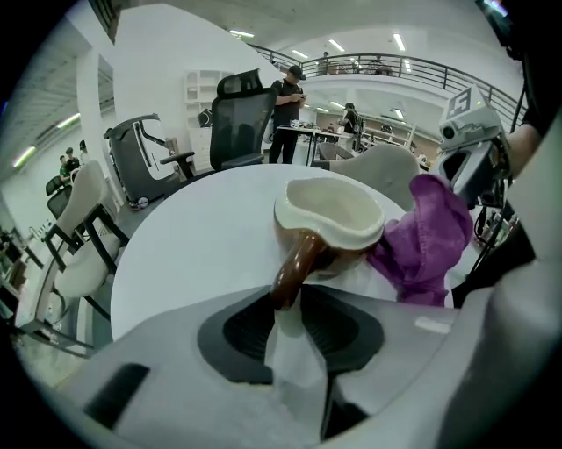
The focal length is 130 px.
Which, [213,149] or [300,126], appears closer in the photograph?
[213,149]

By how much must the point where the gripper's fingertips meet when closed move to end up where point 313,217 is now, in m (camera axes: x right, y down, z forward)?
(0.011, -0.057, -0.017)

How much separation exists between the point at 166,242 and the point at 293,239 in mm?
174

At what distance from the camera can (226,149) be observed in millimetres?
825

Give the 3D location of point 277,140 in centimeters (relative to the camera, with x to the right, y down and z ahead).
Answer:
(-13.2, -119.2, 175.3)

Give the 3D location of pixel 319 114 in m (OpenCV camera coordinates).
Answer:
(1.271, -4.285, 4.329)

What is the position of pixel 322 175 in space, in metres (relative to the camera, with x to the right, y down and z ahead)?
(0.096, -0.125, 0.339)

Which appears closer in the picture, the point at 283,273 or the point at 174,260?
the point at 283,273

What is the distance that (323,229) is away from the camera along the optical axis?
0.090m

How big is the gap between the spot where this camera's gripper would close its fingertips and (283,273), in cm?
2.8

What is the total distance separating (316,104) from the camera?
408.1 cm

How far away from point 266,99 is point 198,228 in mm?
891

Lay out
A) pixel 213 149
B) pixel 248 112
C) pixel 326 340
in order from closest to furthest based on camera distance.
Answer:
pixel 326 340 < pixel 248 112 < pixel 213 149

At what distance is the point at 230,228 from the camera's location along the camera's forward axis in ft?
0.579

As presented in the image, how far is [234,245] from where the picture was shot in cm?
15.6

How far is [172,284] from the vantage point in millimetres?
105

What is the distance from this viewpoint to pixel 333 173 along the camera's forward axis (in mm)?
360

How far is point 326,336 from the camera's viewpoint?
0.075m

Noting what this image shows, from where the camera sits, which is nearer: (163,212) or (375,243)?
(375,243)

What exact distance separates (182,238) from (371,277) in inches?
9.52

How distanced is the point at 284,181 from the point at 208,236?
20.1 centimetres

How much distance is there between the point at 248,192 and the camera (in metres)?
0.252

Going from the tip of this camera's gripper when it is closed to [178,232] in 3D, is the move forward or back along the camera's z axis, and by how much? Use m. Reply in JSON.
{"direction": "forward", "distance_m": 0.048}

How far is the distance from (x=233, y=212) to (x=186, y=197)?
0.114 meters

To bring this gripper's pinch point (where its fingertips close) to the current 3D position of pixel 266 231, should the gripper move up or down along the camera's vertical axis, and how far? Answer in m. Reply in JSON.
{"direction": "up", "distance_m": 0.042}

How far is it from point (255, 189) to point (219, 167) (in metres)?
0.879

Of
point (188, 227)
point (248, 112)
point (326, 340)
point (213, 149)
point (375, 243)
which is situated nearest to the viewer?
point (326, 340)
